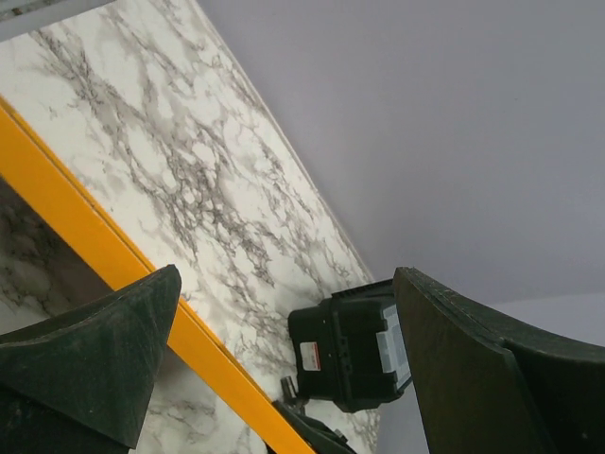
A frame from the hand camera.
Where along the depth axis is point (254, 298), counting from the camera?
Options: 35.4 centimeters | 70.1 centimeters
70.1 centimeters
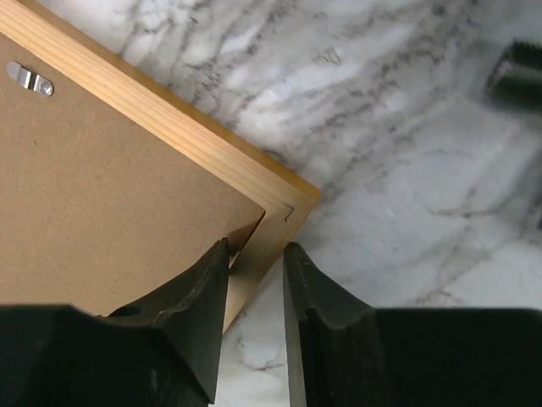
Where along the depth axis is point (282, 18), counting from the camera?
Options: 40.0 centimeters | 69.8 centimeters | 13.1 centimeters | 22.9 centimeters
13.1 centimeters
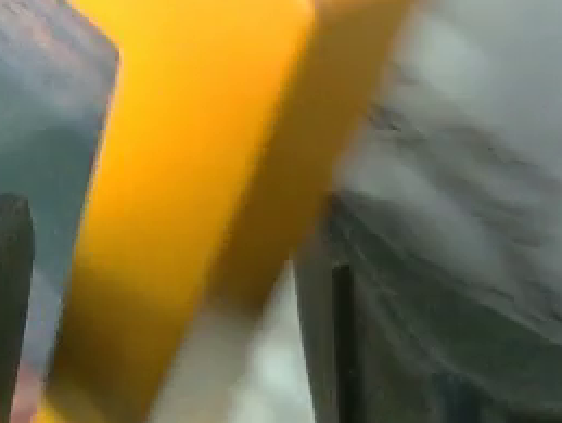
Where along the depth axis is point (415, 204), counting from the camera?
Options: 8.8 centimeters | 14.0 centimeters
14.0 centimeters
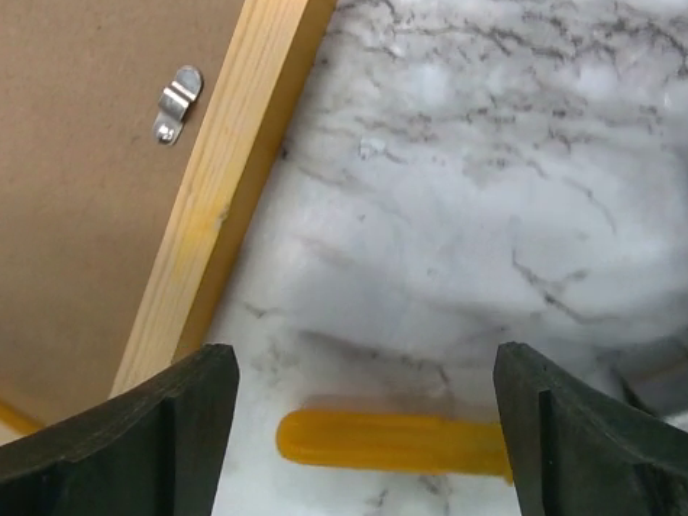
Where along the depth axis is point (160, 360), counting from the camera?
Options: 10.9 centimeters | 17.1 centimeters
17.1 centimeters
